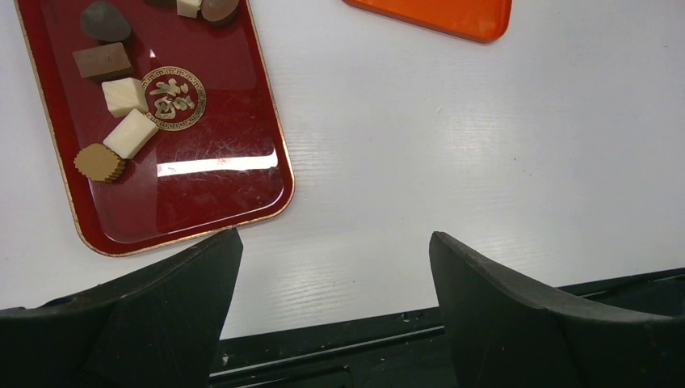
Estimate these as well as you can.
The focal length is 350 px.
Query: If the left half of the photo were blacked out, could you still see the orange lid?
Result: yes
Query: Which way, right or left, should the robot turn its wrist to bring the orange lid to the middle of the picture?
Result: right
